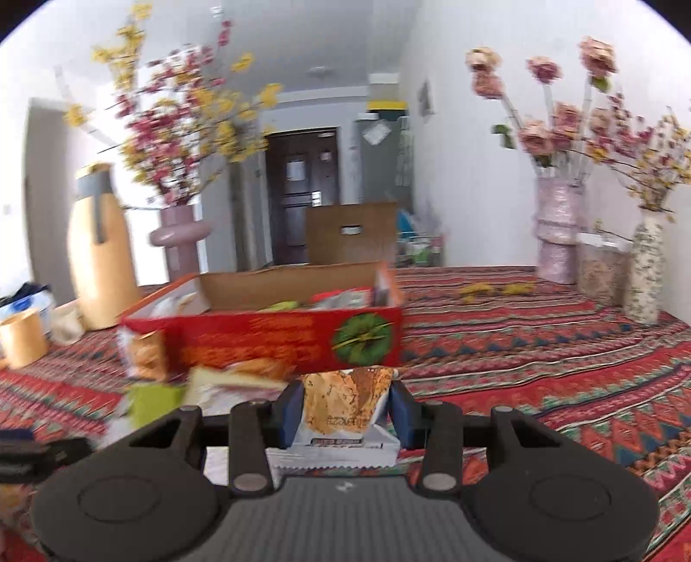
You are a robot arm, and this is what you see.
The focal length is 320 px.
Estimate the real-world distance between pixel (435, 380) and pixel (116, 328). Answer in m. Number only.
0.535
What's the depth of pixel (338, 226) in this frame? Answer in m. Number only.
1.319
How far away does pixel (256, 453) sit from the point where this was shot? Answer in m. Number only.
0.066
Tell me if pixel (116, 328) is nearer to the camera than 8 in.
no
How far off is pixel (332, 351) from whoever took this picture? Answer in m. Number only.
0.313
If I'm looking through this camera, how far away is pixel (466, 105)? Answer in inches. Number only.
52.9
